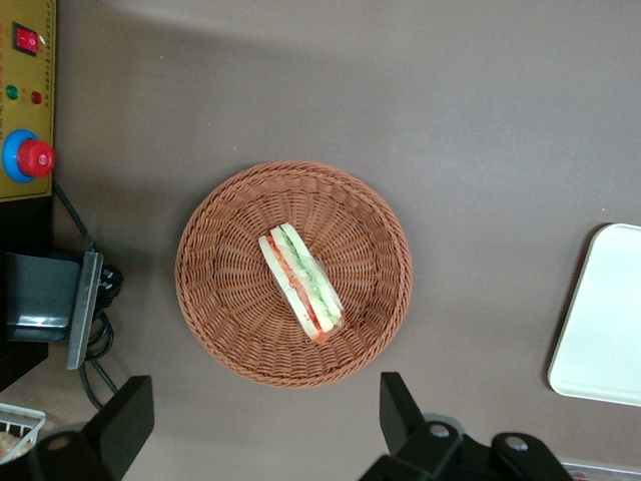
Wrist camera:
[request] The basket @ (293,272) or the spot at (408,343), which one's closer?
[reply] That's the basket @ (293,272).
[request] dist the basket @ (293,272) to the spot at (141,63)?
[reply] 31.8 centimetres or so.
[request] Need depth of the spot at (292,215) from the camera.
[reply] It's about 50.4 centimetres away.
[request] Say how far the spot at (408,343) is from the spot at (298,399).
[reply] Approximately 18.3 centimetres.
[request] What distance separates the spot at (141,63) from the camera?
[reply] Roughly 47.5 centimetres from the viewpoint.
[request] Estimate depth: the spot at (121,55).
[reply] Somewhere near 47.2 centimetres.
